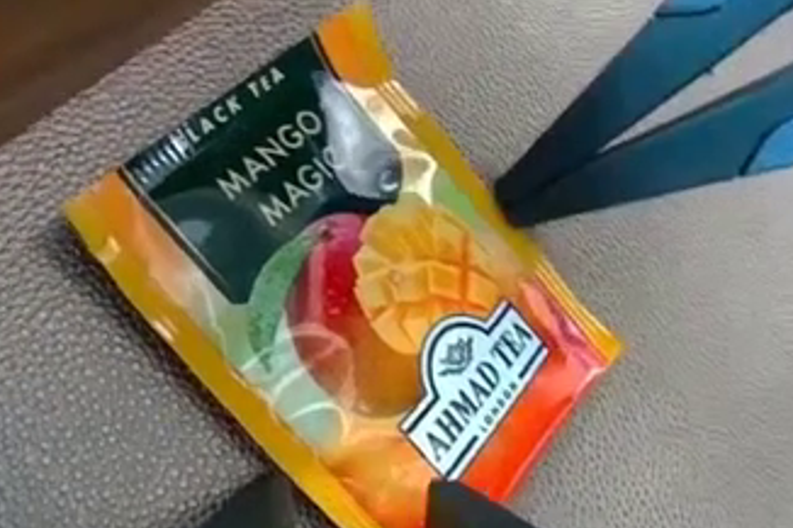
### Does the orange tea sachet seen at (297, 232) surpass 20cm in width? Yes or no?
No

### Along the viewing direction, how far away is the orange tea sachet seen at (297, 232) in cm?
12.0cm

